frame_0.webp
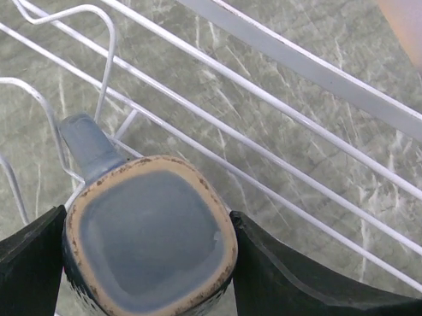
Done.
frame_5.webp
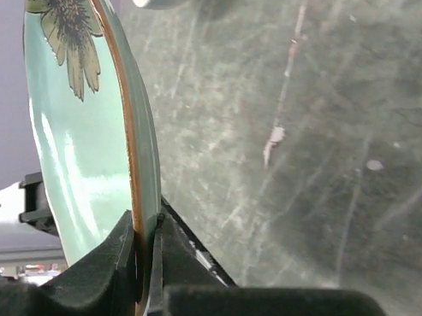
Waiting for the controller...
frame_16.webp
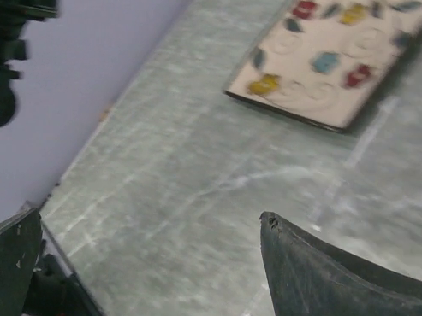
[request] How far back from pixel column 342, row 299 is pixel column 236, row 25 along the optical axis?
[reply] 0.612 m.
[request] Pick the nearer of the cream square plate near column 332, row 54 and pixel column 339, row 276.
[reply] Pixel column 339, row 276.
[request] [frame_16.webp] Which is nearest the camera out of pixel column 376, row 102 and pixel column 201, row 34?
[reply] Pixel column 376, row 102.
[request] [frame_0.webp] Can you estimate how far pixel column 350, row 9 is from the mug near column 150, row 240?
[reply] 0.259 m.
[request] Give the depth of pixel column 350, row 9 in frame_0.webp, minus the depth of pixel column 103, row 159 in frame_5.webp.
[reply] 0.109 m.
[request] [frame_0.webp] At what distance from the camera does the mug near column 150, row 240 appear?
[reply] 0.108 m.
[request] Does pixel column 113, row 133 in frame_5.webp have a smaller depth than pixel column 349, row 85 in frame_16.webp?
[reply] Yes.
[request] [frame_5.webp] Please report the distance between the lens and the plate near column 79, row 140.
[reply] 0.201 m.
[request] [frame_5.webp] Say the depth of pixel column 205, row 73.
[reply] 0.366 m.
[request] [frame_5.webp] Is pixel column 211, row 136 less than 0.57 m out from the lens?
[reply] Yes.
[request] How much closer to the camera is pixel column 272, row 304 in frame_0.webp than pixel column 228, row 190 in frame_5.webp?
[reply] 0.233 m.
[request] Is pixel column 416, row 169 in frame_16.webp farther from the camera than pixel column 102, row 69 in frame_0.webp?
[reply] Yes.
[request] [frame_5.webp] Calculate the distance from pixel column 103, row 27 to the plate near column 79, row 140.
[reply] 0.092 m.
